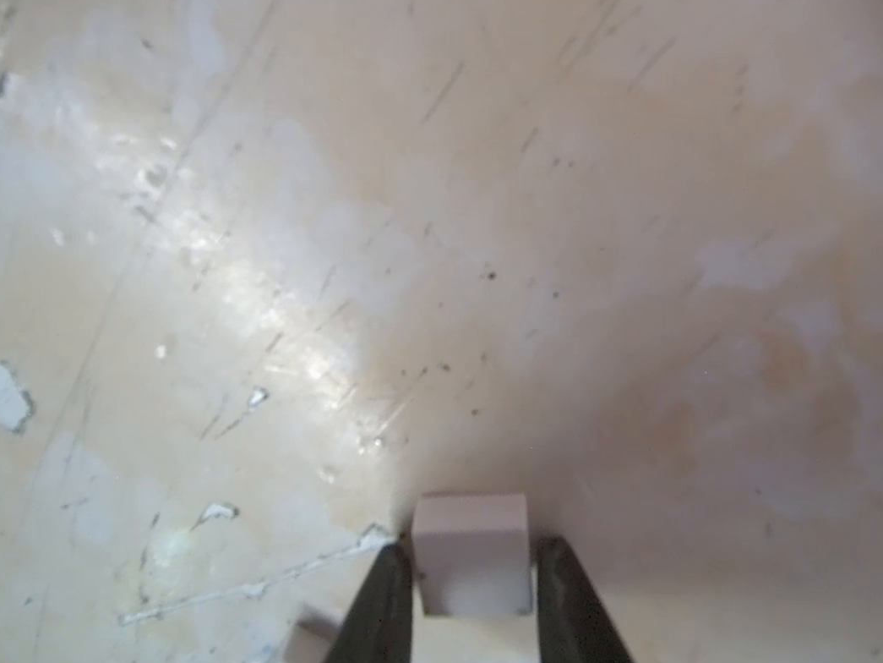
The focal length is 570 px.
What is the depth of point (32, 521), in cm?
9.9
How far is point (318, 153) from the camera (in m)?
0.075
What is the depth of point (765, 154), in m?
0.072
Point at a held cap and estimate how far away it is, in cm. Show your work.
Location: (472, 522)
Endpoints: (468, 493), (475, 617)
Size in the image = √((475 − 468)² + (617 − 493)²) = 124 px
Real size ≈ 1.9 cm
Depth = focal length × real size ÷ size in the image = 570 × 1.9 ÷ 124 = 8.7 cm
